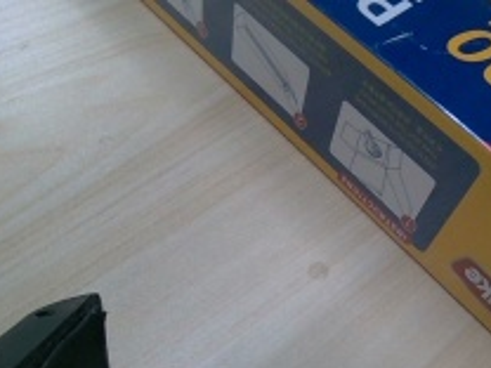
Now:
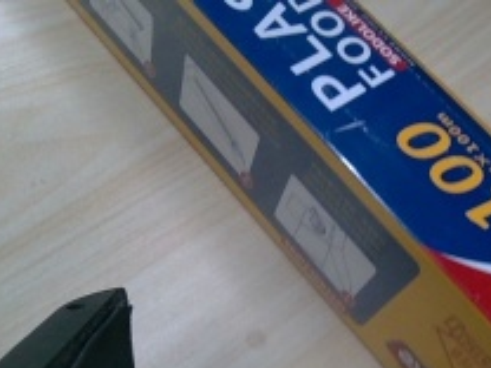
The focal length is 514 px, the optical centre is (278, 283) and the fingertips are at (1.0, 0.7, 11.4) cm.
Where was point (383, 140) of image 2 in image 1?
[433, 48]
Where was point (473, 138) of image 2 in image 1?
out of view
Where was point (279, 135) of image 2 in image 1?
[328, 60]
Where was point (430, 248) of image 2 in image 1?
[489, 143]
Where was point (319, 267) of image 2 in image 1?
[378, 196]
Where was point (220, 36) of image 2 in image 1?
out of view
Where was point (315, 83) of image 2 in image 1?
[360, 3]
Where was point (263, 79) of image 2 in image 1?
[308, 3]
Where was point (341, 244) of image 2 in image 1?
[397, 163]
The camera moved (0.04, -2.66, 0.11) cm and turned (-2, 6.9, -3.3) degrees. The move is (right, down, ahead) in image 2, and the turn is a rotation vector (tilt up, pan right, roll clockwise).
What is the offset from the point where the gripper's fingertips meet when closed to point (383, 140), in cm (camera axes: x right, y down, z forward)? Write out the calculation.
In image 1: (433, 48)
Lens distortion: small
Without the rotation = (433, 48) rotated by (2, -6.9, 3.3) degrees = (383, 41)
Disparity in y = 41 − 140 = -99 px
Pixels from centre = 41 − 283 = -242 px
Depth = (focal length × move down − pixels from centre × move ahead) / disparity = (514 × (-2.66) − (-242) × 0.11) / (-99) = (-1367.24 − (-26.62)) / (-99) = -1340.62 / (-99) = 13.5 cm
Right of the camera = (x − centre x) × depth / focal length = (383 − 278) × 13.5 / 514 = 2.8 cm
Down from the camera = (y − centre y) × depth / focal length = (140 − 283) × 13.5 / 514 = -3.8 cm
Offset = (right, down, depth) − fingertips = (2.8, -3.8, 13.5) − (1.0, 0.7, 11.4) = (1.8, -4.5, 2.1) cm
Between the fingers? no
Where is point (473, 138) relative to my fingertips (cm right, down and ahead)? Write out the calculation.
In image 1: out of view, so can't triangulate
Depth by eye ≈ 14.1 cm
Right of the camera = (x − centre x) × depth / focal length = (473 − 278) × 14.1 / 514 = 5.3 cm
Down from the camera = (y − centre y) × depth / focal length = (138 − 283) × 14.1 / 514 = -4.0 cm
Offset = (right, down, depth) − fingertips = (5.3, -4.0, 14.1) − (1.0, 0.7, 11.4) = (4.3, -4.7, 2.7) cm
Between the fingers? no
